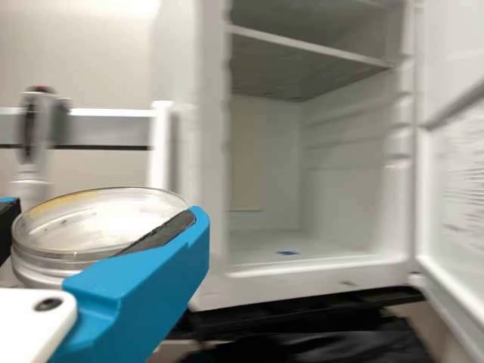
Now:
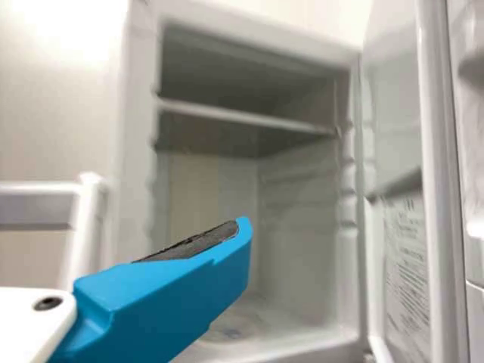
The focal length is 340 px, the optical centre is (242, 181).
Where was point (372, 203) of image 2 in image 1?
[429, 129]
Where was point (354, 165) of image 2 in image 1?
[408, 97]
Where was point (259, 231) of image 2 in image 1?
[301, 172]
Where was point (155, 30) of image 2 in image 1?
out of view
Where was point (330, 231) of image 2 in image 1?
[378, 164]
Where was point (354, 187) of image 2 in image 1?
[407, 119]
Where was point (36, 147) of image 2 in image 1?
[91, 89]
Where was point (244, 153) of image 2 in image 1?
[289, 94]
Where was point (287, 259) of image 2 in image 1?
[331, 195]
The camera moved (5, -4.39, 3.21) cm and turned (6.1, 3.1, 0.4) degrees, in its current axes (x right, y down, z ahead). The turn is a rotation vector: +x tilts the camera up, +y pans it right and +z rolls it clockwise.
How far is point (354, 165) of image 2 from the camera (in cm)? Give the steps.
In image 1: (408, 97)
Lens distortion: small
Without the rotation = (408, 97) rotated by (-6.1, -3.1, -0.4) degrees = (382, 135)
Shift in y = 135 - 165 = -30 px
Pixels from centre = 135 - 181 = -46 px
Depth = (focal length * move down - pixels from centre * move ahead) / shift = (340 * (-4.39) - (-46) * 3.21) / (-30) = (-1492.6 - (-147.66)) / (-30) = -1344.94 / (-30) = 44.8 cm
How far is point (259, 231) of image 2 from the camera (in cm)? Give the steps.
In image 1: (301, 172)
Lens distortion: small
Without the rotation = (301, 172) rotated by (-6.1, -3.1, -0.4) degrees = (282, 208)
Shift in x = 282 - 259 = 23 px
Pixels from centre = 282 - 242 = 40 px
Depth = (focal length * move right - pixels from centre * move ahead) / shift = (340 * 5 - 40 * 3.21) / 23 = (1700 - 128.4) / 23 = 1571.6 / 23 = 68.3 cm
